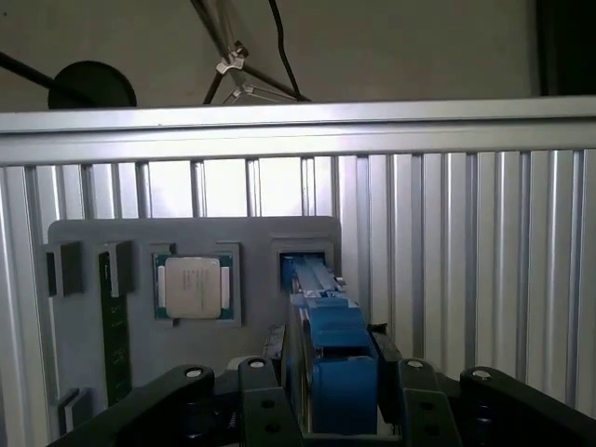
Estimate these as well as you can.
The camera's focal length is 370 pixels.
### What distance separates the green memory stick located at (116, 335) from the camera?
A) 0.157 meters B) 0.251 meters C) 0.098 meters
B

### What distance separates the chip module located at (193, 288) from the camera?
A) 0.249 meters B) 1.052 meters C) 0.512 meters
A

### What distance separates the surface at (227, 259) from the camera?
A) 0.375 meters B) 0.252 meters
B

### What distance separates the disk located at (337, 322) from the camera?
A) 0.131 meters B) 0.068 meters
A

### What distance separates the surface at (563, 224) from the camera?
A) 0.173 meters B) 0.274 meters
B

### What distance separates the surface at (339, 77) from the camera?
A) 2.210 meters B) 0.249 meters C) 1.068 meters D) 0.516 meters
C

